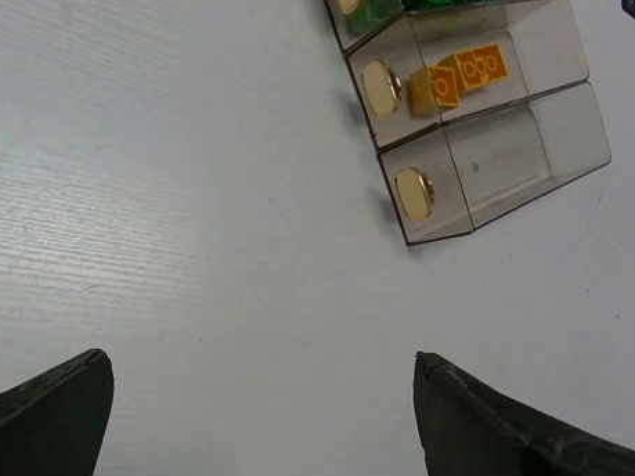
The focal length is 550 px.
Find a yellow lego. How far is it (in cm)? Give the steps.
Position in the image: (479, 68)
Edges: (467, 51), (481, 86)
Size in the image = √((481 − 467)² + (86 − 51)²) = 38 px
Physical size ≈ 3.2 cm
Depth = focal length × physical size / size in the image = 550 × 3.2 / 38 = 46.3 cm
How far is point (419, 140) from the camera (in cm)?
38.9
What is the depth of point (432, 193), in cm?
39.4
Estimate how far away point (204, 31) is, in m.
0.359
